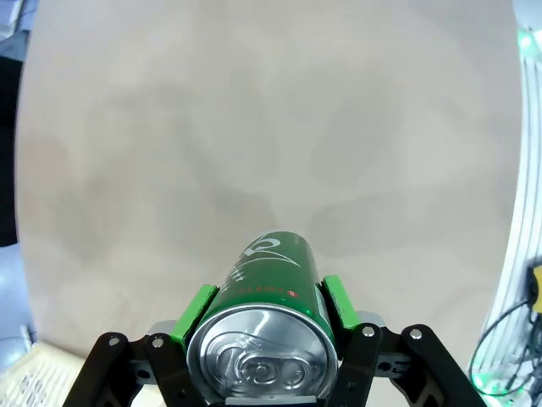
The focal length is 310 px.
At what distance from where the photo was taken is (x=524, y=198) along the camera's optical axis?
1.288 ft

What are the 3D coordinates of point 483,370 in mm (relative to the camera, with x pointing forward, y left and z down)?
(444, -424, 320)

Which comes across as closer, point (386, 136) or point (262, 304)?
point (262, 304)

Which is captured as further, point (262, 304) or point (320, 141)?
point (320, 141)

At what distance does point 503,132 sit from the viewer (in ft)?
0.831

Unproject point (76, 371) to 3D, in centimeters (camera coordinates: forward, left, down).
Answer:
(31.0, 25.6, 21.5)

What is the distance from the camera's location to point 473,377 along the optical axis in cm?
44.6

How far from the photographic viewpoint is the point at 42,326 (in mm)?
328

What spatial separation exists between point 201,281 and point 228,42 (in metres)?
0.234

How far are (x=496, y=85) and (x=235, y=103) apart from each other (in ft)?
0.908

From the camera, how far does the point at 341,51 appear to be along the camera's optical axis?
9.94 inches

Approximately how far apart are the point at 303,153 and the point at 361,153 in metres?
0.053

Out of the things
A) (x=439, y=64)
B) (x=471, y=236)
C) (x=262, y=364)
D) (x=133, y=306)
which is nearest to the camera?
(x=262, y=364)

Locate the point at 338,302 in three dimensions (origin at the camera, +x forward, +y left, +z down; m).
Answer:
(0.122, -0.029, 0.039)

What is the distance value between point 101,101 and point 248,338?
288 millimetres

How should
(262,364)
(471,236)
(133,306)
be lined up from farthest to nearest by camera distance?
1. (133,306)
2. (471,236)
3. (262,364)

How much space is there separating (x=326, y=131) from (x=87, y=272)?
0.299 metres

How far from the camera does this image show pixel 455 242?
0.276 m

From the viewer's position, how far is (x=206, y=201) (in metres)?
0.284

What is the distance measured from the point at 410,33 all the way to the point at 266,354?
0.984 feet

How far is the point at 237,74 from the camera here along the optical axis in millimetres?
262

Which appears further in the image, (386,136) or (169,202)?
(169,202)

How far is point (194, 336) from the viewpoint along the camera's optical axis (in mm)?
97
